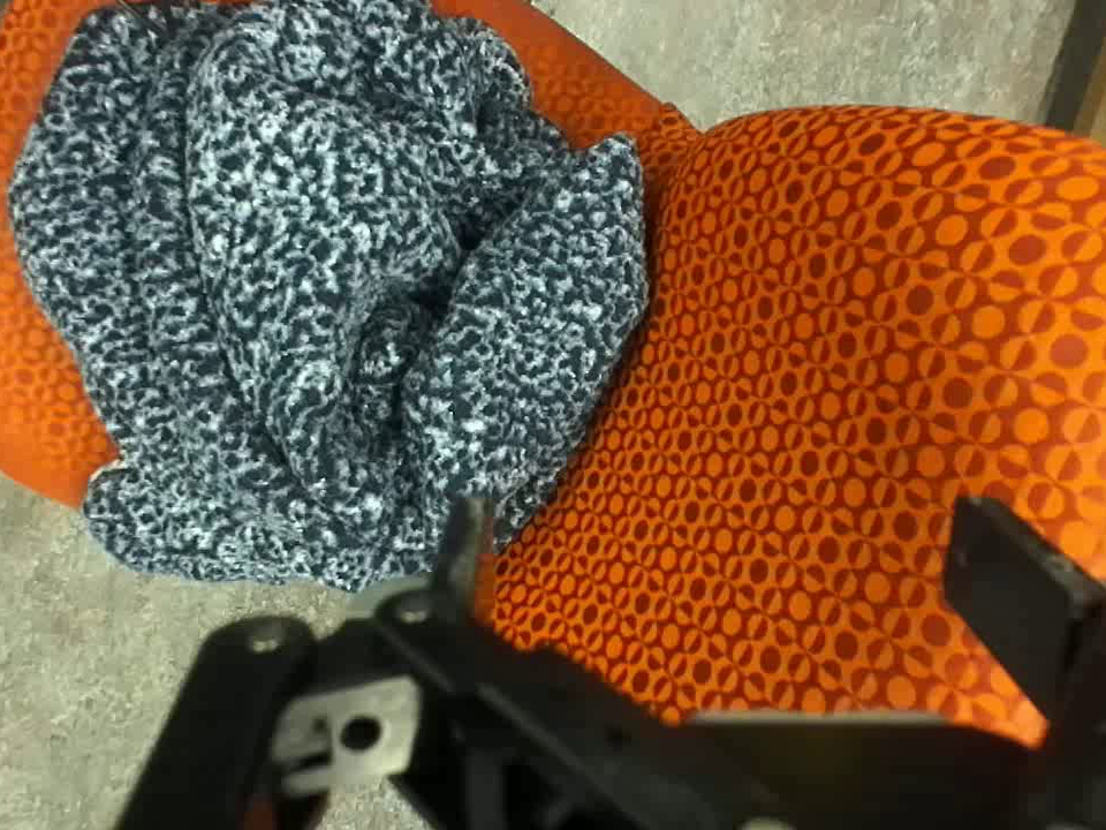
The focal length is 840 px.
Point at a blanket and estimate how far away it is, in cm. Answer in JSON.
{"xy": [331, 246], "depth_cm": 44.4}
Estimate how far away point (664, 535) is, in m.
0.482
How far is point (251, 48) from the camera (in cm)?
45.2
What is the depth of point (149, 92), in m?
0.517
